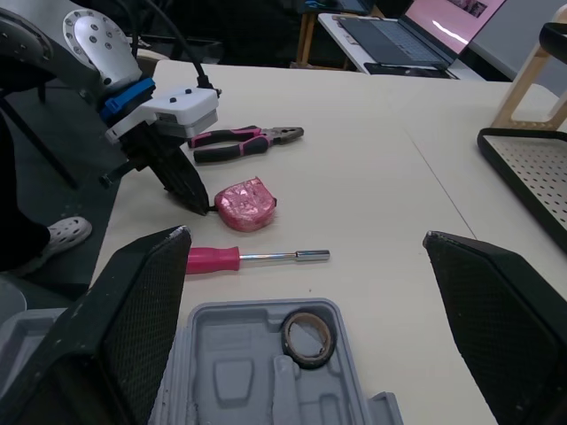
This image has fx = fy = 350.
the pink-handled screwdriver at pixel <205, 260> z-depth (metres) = 0.304
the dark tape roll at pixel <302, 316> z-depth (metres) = 0.276
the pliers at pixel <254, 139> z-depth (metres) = 0.439
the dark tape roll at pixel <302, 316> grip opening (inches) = 1.7
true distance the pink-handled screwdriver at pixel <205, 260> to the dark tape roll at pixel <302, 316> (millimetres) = 97
